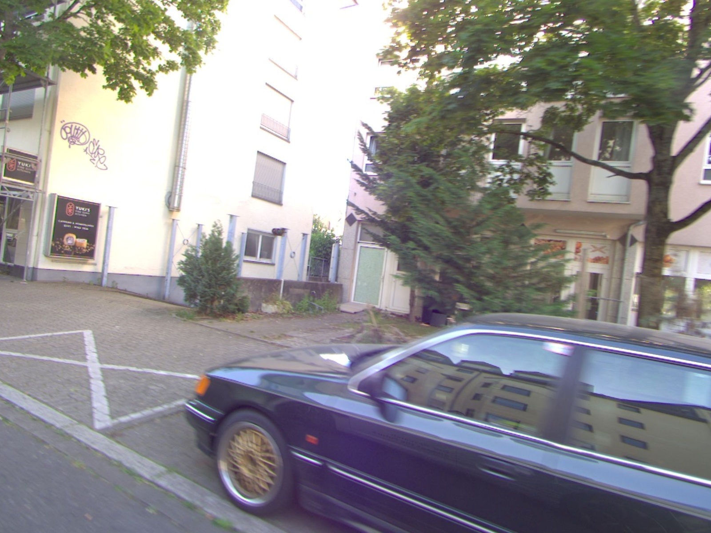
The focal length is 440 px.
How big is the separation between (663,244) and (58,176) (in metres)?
13.8

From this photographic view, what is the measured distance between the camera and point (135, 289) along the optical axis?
13927 millimetres

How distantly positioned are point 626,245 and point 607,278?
103 centimetres

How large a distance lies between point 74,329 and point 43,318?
3.18 ft

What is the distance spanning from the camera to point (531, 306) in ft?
18.1

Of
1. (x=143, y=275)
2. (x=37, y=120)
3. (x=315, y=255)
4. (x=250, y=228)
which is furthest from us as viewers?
(x=315, y=255)

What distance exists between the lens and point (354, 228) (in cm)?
1595

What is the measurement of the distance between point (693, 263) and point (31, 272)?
17.7m

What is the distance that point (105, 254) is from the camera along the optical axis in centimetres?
1271

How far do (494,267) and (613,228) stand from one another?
9.09m

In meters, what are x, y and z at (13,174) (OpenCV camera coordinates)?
(-8.68, -2.24, 11.02)

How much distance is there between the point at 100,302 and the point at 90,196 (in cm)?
433

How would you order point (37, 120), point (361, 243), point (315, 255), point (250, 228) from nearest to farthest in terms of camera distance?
point (37, 120), point (361, 243), point (250, 228), point (315, 255)

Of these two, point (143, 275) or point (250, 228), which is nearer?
point (143, 275)

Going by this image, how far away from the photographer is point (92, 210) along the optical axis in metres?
12.3

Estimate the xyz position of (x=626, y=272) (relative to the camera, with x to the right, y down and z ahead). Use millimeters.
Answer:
(7544, 150, 12346)

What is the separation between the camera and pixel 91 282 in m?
12.7

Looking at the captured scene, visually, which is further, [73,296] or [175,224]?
[175,224]

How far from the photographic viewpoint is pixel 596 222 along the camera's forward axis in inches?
504

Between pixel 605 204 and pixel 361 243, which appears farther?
pixel 361 243

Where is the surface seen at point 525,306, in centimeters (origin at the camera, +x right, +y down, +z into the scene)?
(222, 50, 574)

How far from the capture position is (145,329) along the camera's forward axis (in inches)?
297

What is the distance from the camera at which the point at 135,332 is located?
7223 millimetres
